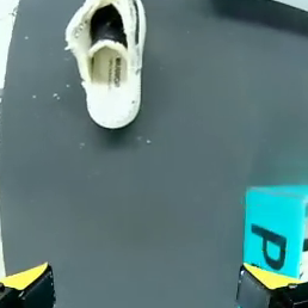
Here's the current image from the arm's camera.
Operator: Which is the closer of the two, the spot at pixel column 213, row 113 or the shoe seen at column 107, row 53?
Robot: It looks like the shoe seen at column 107, row 53 is nearer.
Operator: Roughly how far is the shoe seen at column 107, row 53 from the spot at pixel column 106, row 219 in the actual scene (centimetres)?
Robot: Roughly 24.1 cm in a straight line.
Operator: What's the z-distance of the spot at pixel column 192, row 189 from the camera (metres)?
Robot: Its depth is about 0.377 m.
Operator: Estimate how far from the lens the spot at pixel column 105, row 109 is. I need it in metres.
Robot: It's 0.336 m away.
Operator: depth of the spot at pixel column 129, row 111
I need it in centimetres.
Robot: Depth: 34.0 cm.
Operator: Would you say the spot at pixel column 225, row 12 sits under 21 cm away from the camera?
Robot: No.
